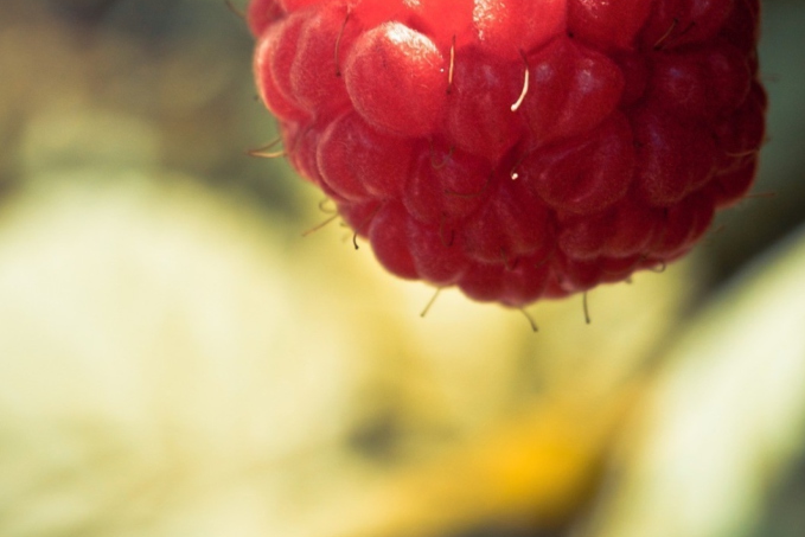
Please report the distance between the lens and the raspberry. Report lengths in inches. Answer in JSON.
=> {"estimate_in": 2.4}
